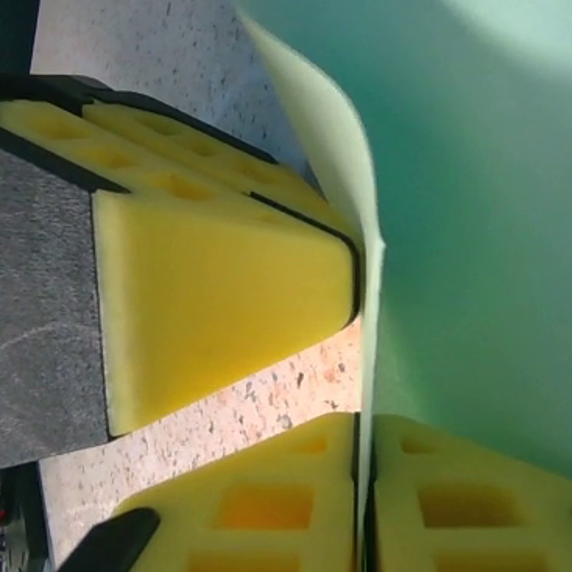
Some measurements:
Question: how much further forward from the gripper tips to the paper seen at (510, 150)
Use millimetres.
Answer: around 18 millimetres

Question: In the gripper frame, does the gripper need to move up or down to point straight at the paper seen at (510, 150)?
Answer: up

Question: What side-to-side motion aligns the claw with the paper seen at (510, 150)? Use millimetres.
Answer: right by 21 millimetres

